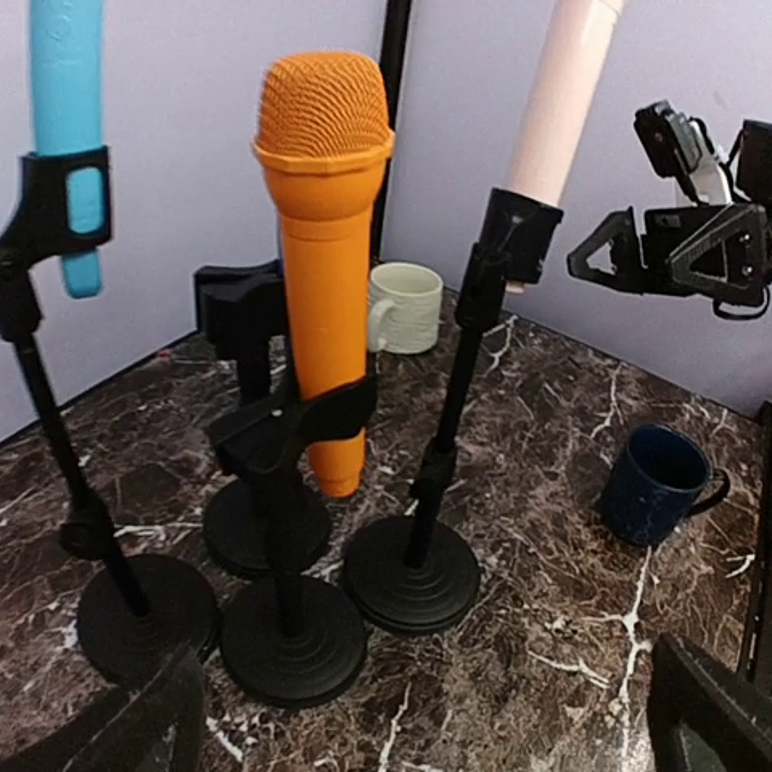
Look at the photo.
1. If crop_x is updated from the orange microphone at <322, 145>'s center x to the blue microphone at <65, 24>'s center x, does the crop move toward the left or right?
left
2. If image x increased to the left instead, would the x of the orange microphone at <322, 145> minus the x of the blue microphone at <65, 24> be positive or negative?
negative
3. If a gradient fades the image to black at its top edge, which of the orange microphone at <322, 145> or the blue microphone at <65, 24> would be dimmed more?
the blue microphone
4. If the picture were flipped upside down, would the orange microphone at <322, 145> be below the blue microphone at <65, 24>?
no
